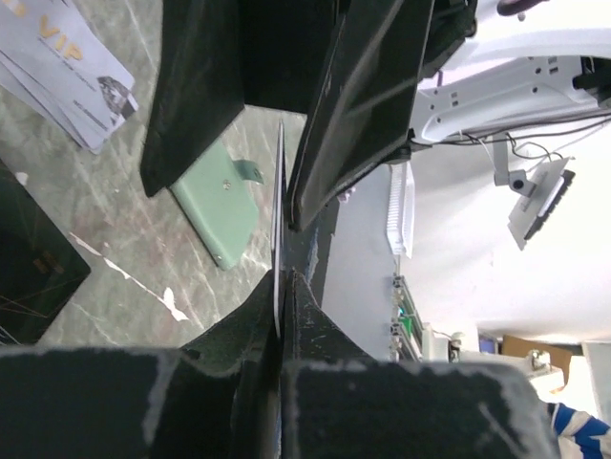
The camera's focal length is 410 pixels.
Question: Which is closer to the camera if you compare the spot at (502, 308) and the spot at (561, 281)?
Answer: the spot at (561, 281)

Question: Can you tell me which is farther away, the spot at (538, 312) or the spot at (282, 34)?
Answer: the spot at (538, 312)

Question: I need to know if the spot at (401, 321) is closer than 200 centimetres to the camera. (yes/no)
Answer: yes

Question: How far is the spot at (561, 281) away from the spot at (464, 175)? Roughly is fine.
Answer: ~90 centimetres

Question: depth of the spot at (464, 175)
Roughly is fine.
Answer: ~129 centimetres

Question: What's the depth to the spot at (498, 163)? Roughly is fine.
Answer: ~96 centimetres

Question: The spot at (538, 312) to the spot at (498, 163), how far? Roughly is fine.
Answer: ~150 centimetres

